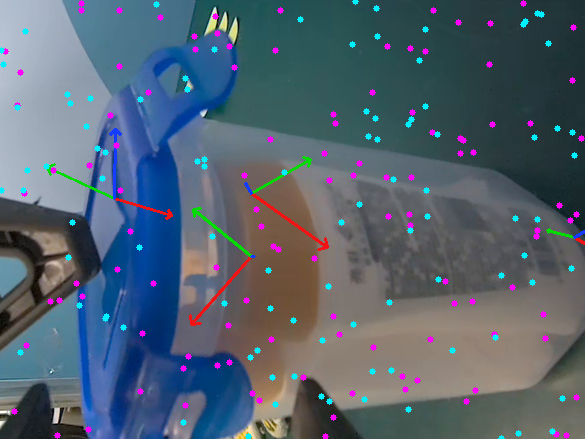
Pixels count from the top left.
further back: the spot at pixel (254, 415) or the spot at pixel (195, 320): the spot at pixel (254, 415)
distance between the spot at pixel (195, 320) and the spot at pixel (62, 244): 3.4 cm
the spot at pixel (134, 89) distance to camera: 10.4 cm
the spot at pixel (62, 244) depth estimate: 9.4 cm
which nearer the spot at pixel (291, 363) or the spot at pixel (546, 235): the spot at pixel (291, 363)
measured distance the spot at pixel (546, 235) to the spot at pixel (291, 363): 9.1 cm
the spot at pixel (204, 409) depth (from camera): 10.2 cm
